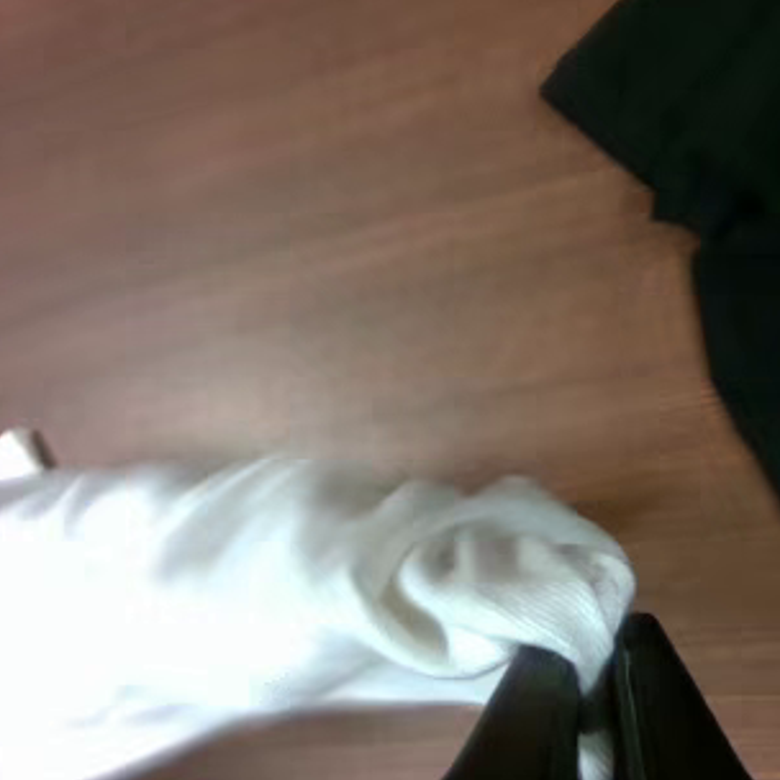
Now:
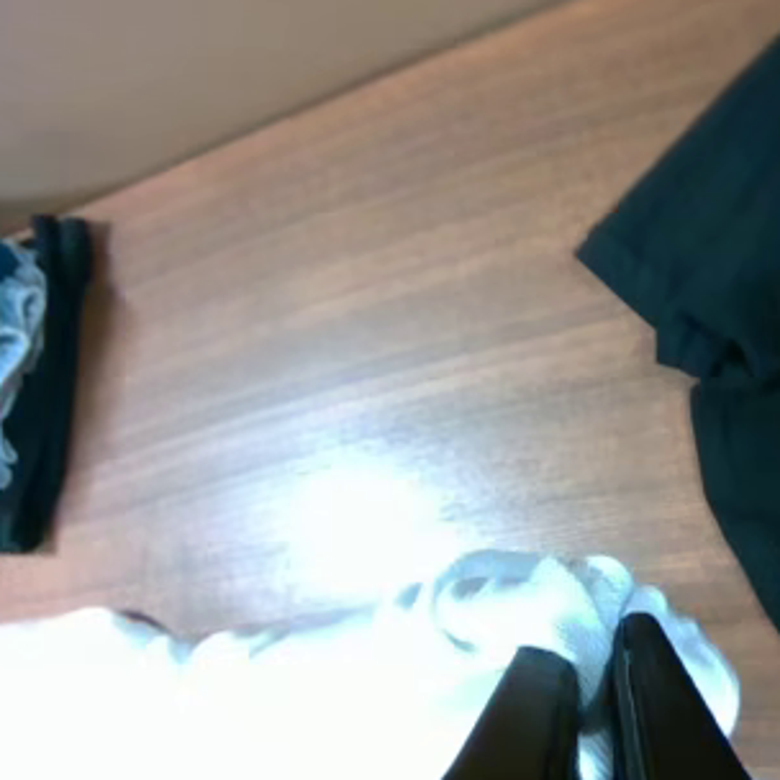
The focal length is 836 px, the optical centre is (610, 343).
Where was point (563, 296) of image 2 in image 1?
[524, 145]
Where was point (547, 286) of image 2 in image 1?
[504, 132]
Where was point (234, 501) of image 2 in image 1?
[100, 407]
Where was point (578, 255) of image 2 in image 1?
[545, 93]
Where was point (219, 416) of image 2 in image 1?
[74, 303]
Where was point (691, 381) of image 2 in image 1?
[691, 244]
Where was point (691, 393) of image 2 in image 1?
[691, 259]
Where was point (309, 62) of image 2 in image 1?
out of view
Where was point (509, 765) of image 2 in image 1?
on the gripper
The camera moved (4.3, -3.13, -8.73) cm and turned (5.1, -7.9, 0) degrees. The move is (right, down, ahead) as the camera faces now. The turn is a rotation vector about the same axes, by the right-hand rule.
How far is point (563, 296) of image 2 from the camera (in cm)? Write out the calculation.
Match in image 1: (524, 145)
Lens distortion: small
With the camera's turn undone = (524, 145) rotated by (-5.1, 7.9, 0) degrees = (640, 223)
Shift in x = 640 − 563 = 77 px
Pixels from centre = 640 − 610 = 30 px
Depth = (focal length × move right − pixels from centre × move ahead) / shift = (836 × 4.3 − 30 × (-8.73)) / 77 = (3594.8 − (-261.9)) / 77 = 3856.7 / 77 = 50.1 cm
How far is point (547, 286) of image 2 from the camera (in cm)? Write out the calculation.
Match in image 1: (504, 132)
Lens distortion: small
With the camera's turn undone = (504, 132) rotated by (-5.1, 7.9, 0) degrees = (621, 211)
Shift in y = 211 − 286 = -75 px
Pixels from centre = 211 − 343 = -132 px
Depth = (focal length × move down − pixels from centre × move ahead) / shift = (836 × (-3.13) − (-132) × (-8.73)) / (-75) = (-2616.68 − 1152.36) / (-75) = -3769.04 / (-75) = 50.3 cm
